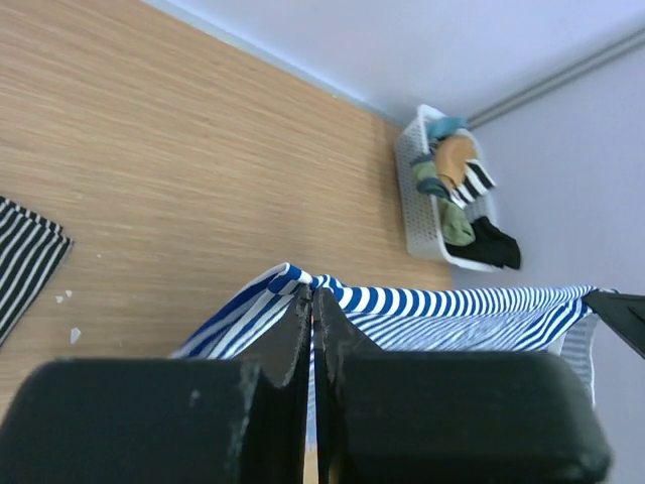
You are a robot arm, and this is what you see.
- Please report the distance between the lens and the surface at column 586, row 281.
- 77.6 centimetres.
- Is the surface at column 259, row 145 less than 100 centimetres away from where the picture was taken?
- Yep.
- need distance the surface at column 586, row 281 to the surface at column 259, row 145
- 68.0 centimetres.
